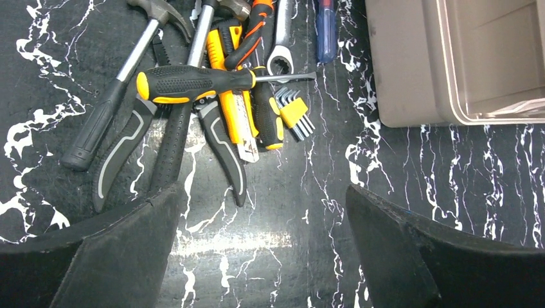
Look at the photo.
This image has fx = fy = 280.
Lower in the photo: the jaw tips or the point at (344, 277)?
The point at (344, 277).
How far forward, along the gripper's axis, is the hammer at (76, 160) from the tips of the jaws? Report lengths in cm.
~5.4 centimetres.
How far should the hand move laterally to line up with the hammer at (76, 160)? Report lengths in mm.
Left by 147 millimetres.
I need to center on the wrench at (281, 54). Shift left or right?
Right.
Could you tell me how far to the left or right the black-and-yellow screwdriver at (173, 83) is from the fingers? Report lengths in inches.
Left by 2.7 inches.
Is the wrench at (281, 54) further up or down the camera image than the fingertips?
Up.
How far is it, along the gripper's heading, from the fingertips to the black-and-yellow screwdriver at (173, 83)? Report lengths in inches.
~3.6 inches.
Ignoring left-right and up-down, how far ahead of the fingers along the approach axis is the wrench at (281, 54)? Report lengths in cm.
~19.3 centimetres.
